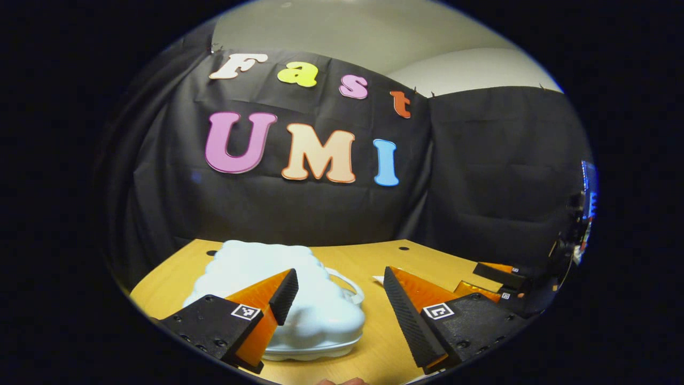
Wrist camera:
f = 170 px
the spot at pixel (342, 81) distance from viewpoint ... 777 mm
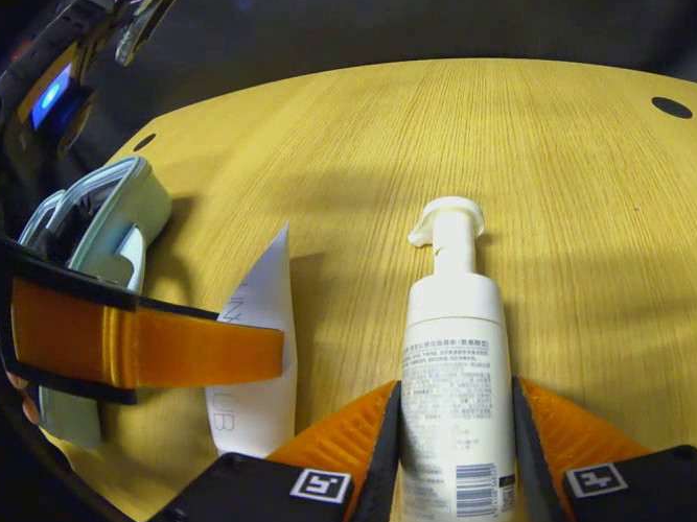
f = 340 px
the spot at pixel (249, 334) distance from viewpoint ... 141 mm
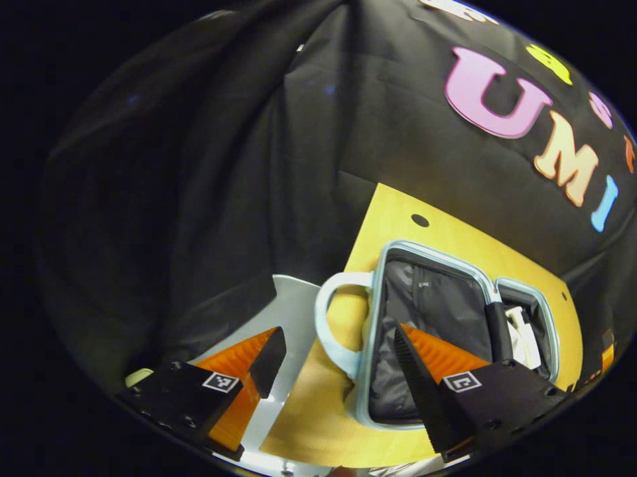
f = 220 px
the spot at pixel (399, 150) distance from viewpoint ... 540 mm
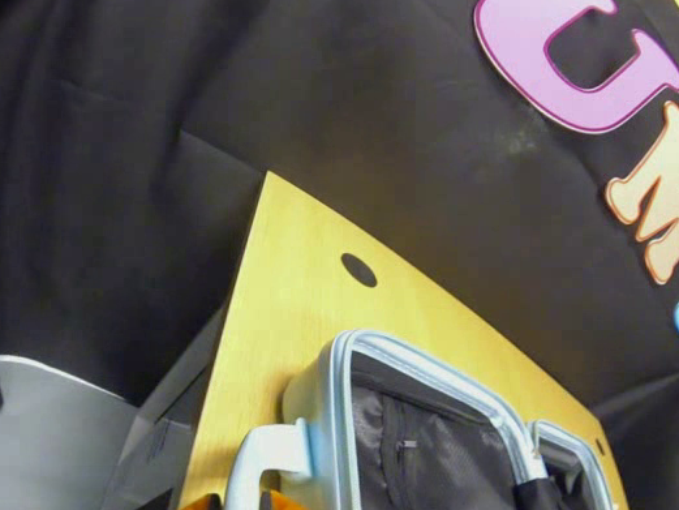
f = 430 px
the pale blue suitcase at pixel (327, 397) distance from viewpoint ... 190 mm
